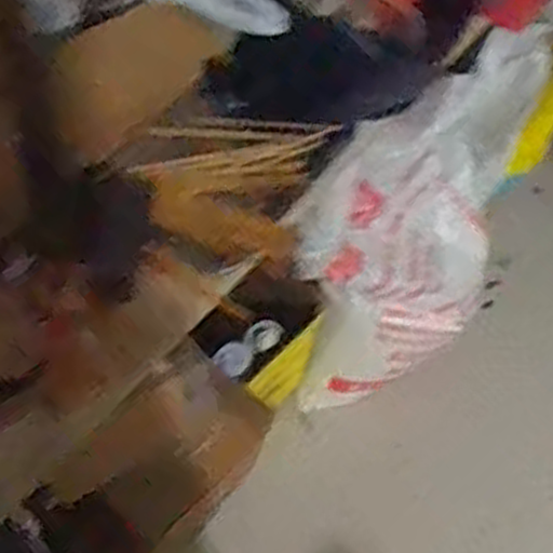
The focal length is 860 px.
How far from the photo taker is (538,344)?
193.1 centimetres

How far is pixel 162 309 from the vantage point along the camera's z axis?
956 millimetres

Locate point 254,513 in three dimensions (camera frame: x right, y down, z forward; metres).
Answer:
(-0.046, 0.486, 1.809)

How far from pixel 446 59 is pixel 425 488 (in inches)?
39.10

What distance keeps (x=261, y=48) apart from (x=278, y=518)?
1.067m

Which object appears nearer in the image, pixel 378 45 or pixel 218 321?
pixel 378 45

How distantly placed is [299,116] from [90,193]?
305 mm

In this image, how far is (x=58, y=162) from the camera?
3.148 ft

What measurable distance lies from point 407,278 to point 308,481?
23.36 inches

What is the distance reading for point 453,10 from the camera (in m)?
1.125

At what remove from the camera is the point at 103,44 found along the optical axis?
0.899 m

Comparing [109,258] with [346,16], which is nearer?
[109,258]

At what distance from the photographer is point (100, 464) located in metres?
1.294

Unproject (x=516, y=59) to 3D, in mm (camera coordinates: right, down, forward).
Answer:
(417, -377, 1481)

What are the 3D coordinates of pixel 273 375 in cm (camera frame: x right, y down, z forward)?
(-0.5, 18.3, 162.7)

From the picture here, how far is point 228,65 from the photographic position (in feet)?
3.531

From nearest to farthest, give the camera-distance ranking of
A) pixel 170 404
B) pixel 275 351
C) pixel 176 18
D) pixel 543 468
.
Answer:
1. pixel 176 18
2. pixel 170 404
3. pixel 275 351
4. pixel 543 468

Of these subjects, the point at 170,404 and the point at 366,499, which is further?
the point at 366,499

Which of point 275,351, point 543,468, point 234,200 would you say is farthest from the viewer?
point 543,468

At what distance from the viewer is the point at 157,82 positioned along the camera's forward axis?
1009mm

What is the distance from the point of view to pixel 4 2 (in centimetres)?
81.7

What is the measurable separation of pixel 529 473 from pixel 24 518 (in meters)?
1.026

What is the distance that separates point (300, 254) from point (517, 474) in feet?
2.519
